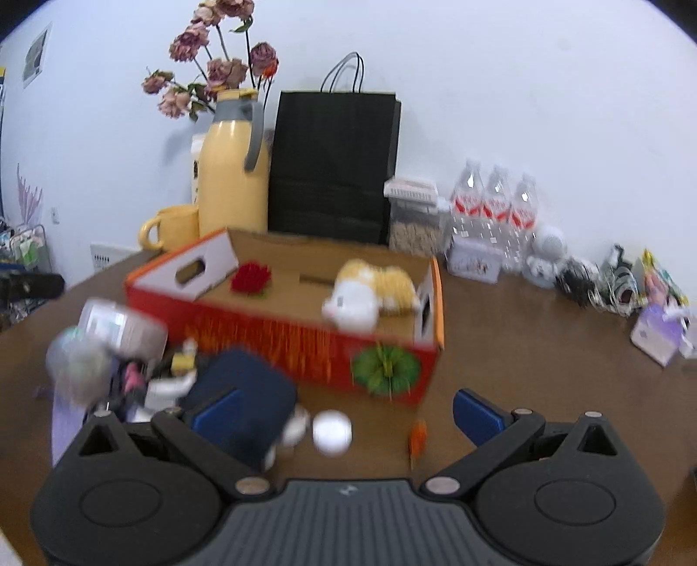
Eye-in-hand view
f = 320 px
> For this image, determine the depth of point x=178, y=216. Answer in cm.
54.2 cm
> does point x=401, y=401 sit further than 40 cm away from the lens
no
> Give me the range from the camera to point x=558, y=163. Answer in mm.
547 mm
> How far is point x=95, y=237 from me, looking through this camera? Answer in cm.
102.6 cm
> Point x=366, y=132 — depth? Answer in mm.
543 mm
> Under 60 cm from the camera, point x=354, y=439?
yes
